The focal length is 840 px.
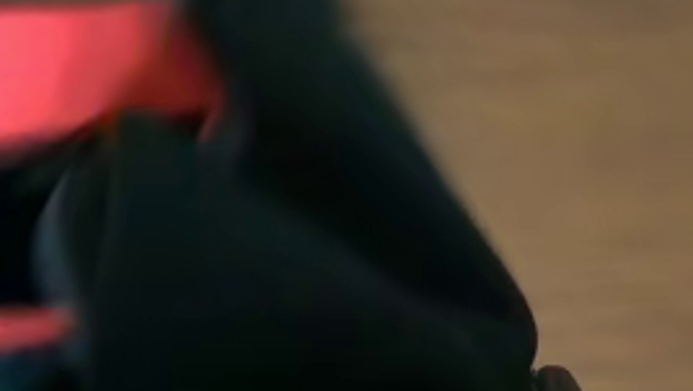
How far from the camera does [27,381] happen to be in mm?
149

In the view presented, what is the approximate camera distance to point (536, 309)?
355 millimetres

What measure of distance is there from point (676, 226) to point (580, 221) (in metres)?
0.048

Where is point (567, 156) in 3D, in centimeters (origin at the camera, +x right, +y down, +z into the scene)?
(9.8, -1.7, 36.4)

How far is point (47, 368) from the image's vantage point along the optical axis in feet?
0.490

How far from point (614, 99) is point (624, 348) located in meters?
0.111

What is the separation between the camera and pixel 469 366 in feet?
0.271

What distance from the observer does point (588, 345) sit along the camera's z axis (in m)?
0.356

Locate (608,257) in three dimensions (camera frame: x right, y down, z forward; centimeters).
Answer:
(11.6, 2.8, 36.1)

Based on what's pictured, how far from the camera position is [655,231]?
0.366 metres

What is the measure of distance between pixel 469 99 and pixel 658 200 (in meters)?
0.099

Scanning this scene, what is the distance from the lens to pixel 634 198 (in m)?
0.366

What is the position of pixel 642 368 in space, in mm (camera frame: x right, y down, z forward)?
(129, 76, 359)

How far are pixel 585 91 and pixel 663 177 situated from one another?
5.4 centimetres

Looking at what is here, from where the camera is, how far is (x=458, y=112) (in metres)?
0.360

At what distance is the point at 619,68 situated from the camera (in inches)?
14.62
